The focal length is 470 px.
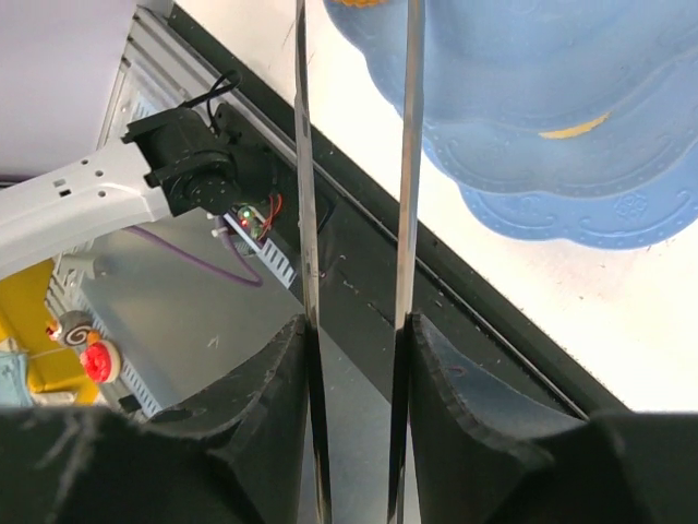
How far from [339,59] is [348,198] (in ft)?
0.44

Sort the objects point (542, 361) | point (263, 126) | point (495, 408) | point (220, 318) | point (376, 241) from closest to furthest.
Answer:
point (495, 408) < point (542, 361) < point (376, 241) < point (263, 126) < point (220, 318)

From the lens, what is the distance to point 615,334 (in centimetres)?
34.5

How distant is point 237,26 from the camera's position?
0.53m

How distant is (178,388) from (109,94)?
43.7 cm

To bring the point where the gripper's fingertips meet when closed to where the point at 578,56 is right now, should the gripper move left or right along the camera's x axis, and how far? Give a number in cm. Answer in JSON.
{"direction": "right", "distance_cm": 7.3}

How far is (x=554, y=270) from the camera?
1.198 feet

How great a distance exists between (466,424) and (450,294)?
0.36m

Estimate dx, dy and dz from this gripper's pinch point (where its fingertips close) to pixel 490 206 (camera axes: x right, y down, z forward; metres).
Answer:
(0.108, -0.063, 0.219)

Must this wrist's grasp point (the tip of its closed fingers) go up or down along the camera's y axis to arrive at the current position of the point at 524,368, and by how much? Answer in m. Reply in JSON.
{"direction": "down", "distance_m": 0.071}

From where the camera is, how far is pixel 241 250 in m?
0.57

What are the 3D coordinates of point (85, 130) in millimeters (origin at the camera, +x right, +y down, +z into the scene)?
(-391, -195, 710)

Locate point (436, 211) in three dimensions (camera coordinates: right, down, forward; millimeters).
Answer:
(78, -45, 416)

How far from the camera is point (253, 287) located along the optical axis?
567mm

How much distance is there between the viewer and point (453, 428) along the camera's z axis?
0.08 meters

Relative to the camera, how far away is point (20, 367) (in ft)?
6.74

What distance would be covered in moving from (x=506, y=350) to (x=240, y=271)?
1.074 ft

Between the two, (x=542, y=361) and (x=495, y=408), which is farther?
(x=542, y=361)

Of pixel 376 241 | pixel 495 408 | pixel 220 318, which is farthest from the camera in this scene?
pixel 220 318

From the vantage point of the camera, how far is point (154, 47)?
61.9 centimetres

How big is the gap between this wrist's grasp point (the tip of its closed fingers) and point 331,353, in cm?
36.9

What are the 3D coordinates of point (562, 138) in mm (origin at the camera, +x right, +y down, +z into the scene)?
(117, -68, 254)

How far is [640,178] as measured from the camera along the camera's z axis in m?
0.22

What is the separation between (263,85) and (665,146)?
1.355 ft

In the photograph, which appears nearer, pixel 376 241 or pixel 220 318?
pixel 376 241

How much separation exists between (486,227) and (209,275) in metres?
0.38

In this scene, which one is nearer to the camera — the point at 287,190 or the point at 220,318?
the point at 287,190
